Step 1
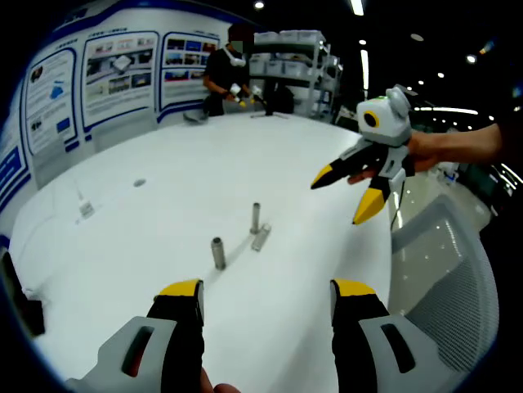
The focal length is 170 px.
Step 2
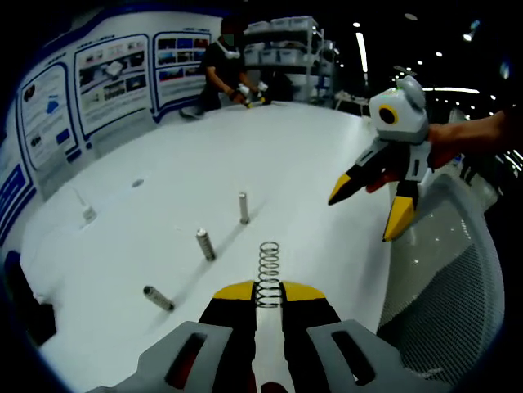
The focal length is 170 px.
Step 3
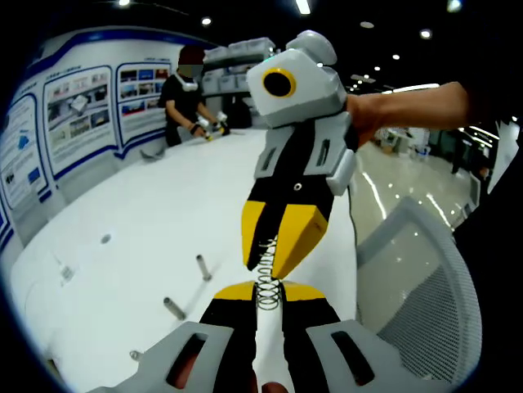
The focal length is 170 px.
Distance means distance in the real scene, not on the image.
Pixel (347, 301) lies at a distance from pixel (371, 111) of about 27.8 centimeters.
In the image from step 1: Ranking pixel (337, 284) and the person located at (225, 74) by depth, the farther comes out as the person located at (225, 74).
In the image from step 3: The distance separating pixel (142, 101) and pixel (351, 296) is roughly 261.2 centimeters.
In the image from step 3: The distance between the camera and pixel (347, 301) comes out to 22.8 centimeters.
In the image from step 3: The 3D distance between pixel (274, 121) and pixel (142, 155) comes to 102.3 centimeters.
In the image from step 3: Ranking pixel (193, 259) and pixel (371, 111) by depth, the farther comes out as pixel (193, 259).
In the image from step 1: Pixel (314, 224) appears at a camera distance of 32.0 centimeters.
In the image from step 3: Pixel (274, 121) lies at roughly 14.7 centimeters from the camera.
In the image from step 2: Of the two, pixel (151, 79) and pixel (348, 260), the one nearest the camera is pixel (348, 260).
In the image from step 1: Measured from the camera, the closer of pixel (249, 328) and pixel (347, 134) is pixel (249, 328).
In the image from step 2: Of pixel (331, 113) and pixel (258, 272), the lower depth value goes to pixel (258, 272).
